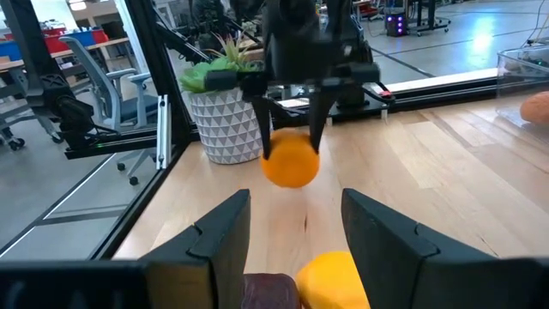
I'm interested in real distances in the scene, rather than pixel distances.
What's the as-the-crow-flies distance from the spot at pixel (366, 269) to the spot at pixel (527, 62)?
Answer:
about 46.2 centimetres
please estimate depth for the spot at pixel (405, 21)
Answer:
about 532.2 centimetres
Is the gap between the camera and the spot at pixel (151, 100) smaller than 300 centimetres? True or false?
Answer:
true
